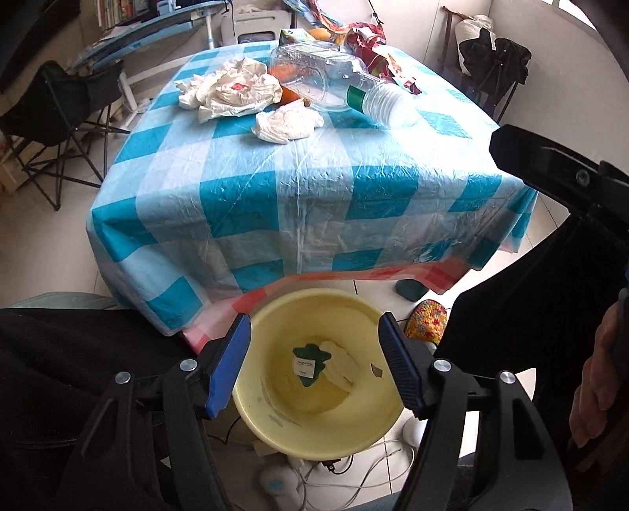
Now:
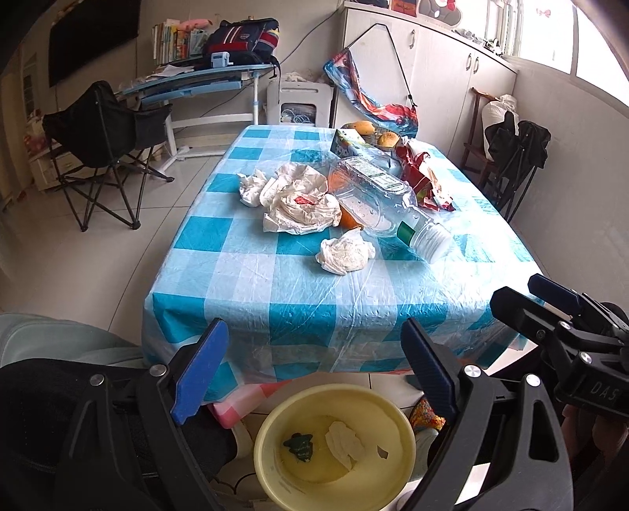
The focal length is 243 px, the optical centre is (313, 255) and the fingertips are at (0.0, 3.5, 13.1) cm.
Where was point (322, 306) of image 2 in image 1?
[258, 174]
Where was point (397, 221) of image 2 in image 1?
[345, 88]
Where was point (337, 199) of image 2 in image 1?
[280, 81]
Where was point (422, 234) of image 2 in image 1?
[373, 94]
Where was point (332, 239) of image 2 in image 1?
[271, 111]
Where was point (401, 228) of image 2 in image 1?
[350, 95]
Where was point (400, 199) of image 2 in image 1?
[345, 65]
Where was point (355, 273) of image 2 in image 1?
[299, 141]
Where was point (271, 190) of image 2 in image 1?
[207, 85]
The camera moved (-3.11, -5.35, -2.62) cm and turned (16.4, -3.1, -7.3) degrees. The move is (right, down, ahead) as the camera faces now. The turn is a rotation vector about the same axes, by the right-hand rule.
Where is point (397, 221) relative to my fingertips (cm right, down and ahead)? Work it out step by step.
Same point in image 1: (345, 88)
Lens distortion: too large to triangulate
Estimated depth ≈ 23.1 cm
Right of the camera ≈ 8.4 cm
Down from the camera ≈ -3.4 cm
Offset = (right, down, depth) - fingertips = (8.4, -3.4, 23.1) - (0.0, 3.5, 13.1) = (8.4, -6.9, 10.0) cm
Between the fingers? no
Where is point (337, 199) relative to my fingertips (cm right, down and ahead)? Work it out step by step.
Same point in image 1: (280, 81)
Lens distortion: too large to triangulate
Estimated depth ≈ 28.1 cm
Right of the camera ≈ 2.9 cm
Down from the camera ≈ -6.6 cm
Offset = (right, down, depth) - fingertips = (2.9, -6.6, 28.1) - (0.0, 3.5, 13.1) = (2.9, -10.1, 15.0) cm
Between the fingers? no
